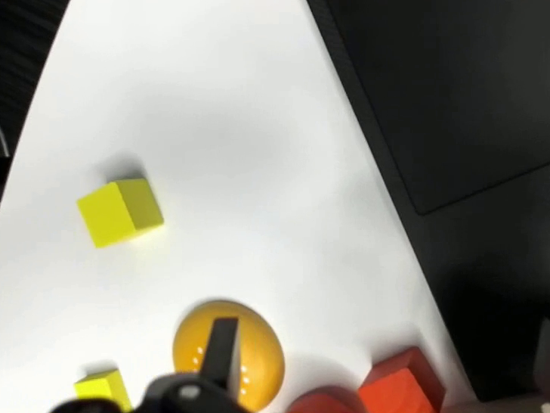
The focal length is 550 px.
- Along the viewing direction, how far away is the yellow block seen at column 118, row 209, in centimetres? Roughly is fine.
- about 29 centimetres
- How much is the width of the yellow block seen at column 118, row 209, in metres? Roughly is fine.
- about 0.04 metres
